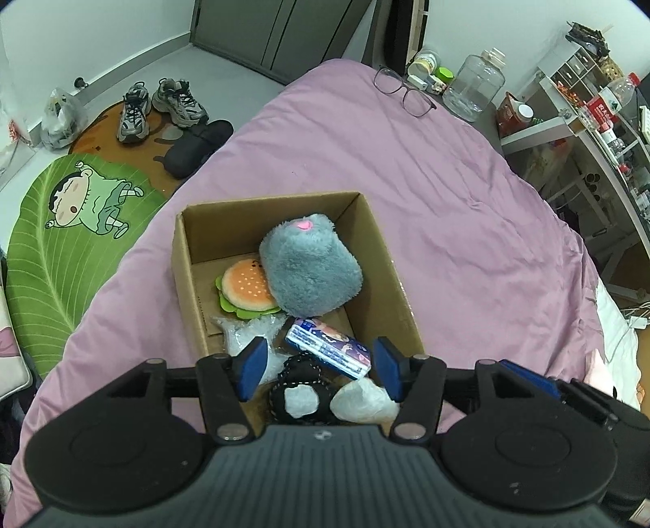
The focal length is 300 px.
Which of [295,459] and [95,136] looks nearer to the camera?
[295,459]

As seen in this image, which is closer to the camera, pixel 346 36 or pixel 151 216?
pixel 151 216

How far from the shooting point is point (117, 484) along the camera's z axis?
0.118 feet

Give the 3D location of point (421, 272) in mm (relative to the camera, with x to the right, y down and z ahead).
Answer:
(125, 2, 367)

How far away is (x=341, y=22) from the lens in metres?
0.864

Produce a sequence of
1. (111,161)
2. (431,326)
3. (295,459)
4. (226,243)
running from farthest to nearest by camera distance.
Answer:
(111,161), (431,326), (226,243), (295,459)

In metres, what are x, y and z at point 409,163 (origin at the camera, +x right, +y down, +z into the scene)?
(0.138, -0.170, 0.444)

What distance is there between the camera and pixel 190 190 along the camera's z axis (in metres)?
0.301

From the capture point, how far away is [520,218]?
1.677 feet

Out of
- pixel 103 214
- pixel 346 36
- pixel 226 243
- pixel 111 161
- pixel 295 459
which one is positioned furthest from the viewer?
pixel 346 36

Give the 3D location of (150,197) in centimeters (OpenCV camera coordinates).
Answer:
(-49.4, -21.1, 75.3)

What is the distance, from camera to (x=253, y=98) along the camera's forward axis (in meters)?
1.072

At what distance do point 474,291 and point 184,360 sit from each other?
1.205 ft

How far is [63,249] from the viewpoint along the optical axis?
0.601 metres

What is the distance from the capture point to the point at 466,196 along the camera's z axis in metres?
0.468

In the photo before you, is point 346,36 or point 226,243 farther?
point 346,36

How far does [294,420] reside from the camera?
216 mm

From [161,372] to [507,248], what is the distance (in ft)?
1.749

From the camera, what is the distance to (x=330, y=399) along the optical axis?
0.231m

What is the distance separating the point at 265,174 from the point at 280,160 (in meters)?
0.033

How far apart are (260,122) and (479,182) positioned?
0.406 meters

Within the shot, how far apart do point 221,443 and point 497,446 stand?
0.198 ft

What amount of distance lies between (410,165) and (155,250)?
1.250 feet
